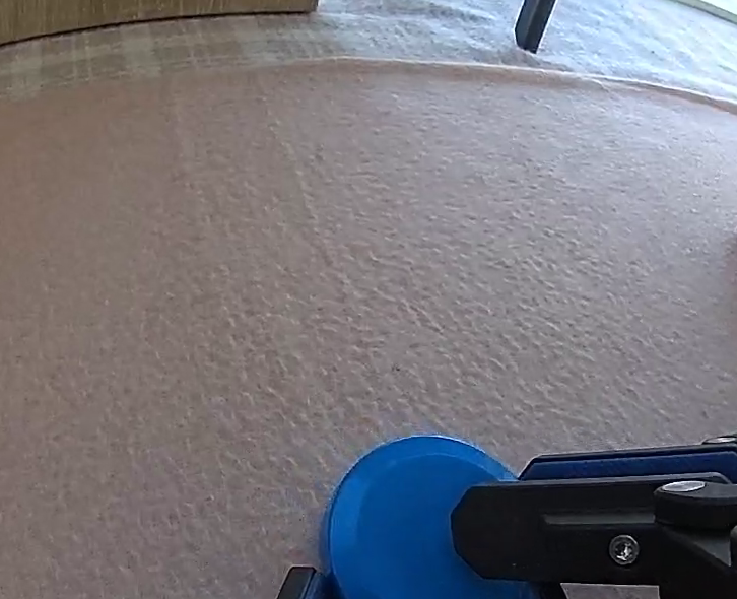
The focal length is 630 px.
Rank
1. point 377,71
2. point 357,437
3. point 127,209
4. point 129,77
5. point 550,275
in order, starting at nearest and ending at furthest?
point 357,437
point 127,209
point 550,275
point 129,77
point 377,71

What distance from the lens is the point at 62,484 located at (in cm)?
12.3

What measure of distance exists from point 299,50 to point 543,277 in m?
0.148

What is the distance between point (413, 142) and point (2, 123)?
15.2 cm

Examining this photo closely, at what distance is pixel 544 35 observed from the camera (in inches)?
13.28

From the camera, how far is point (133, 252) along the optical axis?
16.8 centimetres

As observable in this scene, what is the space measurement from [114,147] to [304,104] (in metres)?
0.072

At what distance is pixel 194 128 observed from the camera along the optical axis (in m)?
0.207

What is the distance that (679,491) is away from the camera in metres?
0.078

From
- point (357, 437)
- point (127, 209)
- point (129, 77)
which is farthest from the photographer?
point (129, 77)

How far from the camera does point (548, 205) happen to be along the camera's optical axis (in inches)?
8.74

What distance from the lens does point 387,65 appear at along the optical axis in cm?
25.7

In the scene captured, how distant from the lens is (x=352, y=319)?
169 millimetres

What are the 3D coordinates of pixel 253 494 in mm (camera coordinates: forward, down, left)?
(132, 42, 26)

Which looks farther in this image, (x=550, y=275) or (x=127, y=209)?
(x=550, y=275)

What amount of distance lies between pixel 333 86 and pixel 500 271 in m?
0.105

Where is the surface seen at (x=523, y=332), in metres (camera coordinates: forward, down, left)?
(0.180, 0.009, -0.045)

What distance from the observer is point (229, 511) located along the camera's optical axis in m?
0.129

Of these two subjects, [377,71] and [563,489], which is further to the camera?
[377,71]

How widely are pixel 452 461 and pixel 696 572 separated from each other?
6.4cm

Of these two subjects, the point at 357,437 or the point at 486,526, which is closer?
the point at 486,526

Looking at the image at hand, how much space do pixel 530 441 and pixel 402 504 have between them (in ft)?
0.168

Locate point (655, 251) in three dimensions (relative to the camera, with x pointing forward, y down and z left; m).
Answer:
(0.223, -0.022, -0.109)
